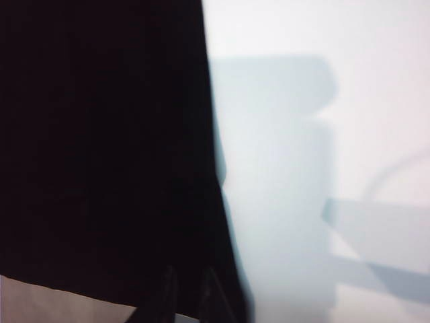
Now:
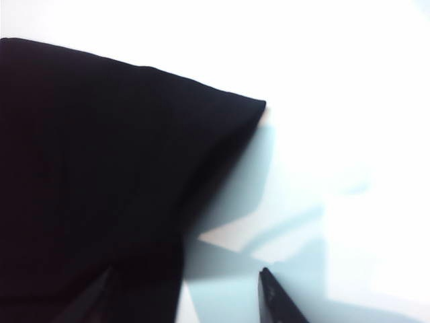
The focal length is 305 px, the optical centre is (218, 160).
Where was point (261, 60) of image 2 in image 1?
out of view
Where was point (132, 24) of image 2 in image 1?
out of view
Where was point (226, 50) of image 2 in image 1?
out of view
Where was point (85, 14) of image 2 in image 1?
out of view
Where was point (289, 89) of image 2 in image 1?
out of view
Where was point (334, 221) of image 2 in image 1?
out of view
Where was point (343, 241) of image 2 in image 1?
out of view
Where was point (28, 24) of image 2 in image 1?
out of view
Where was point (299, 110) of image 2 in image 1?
out of view
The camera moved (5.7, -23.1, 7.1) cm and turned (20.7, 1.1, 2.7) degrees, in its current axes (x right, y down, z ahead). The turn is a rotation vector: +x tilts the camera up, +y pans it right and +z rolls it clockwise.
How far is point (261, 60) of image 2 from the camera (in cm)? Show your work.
In image 1: out of view, so can't triangulate
Depth by eye ≈ 13.1 cm
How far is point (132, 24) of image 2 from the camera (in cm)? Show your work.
In image 1: out of view, so can't triangulate
Depth by eye ≈ 17.0 cm
